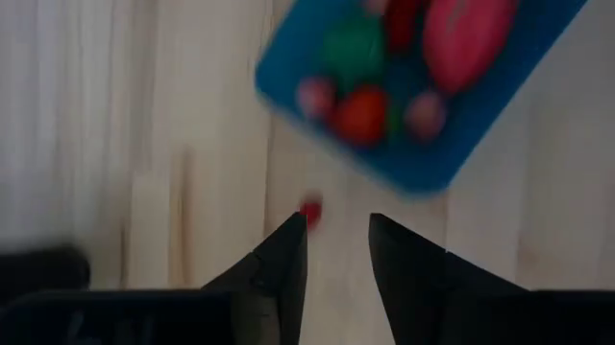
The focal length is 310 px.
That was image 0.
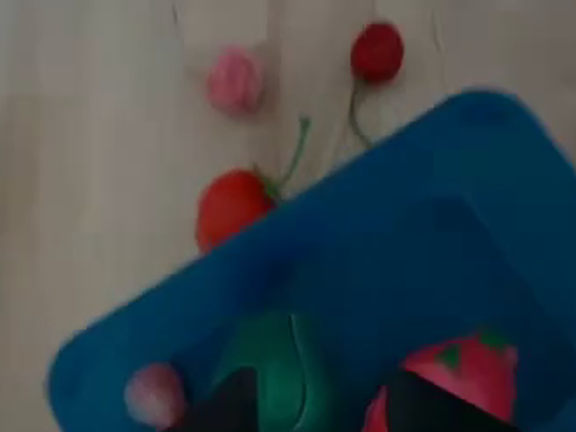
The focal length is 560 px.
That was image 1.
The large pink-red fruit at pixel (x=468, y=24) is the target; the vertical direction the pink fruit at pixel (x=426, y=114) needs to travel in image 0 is up.
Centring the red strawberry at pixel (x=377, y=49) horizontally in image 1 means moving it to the left.
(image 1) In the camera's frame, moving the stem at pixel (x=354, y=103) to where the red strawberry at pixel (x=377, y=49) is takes 0.8 cm right, 1.9 cm up and 1.3 cm back.
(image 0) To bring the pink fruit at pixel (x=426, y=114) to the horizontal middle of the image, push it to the left.
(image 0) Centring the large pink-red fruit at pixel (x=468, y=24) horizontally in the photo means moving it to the left.
